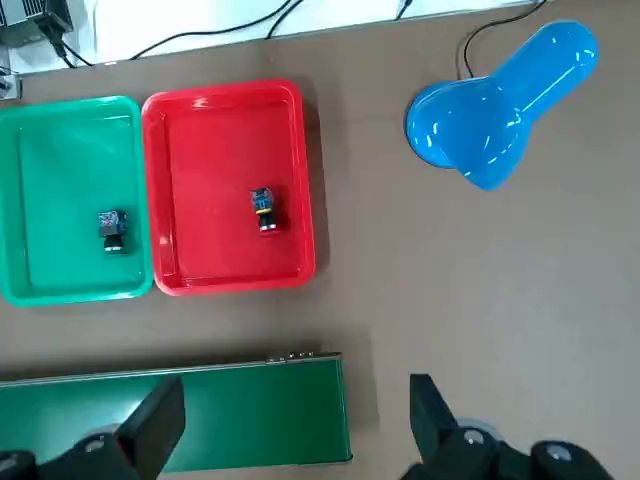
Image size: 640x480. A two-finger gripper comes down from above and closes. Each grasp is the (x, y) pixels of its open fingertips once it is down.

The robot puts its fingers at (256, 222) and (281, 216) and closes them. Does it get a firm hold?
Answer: Yes

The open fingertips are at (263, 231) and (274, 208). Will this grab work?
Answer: No

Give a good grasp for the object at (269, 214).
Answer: [[253, 215], [283, 208]]

